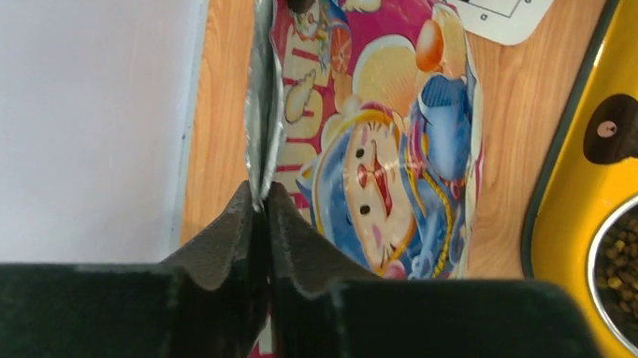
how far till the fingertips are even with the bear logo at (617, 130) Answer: 10.3 centimeters
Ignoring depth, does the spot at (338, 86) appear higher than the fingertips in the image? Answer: Yes
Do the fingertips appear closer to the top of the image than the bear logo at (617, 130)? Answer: No
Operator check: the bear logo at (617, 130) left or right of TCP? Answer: Right
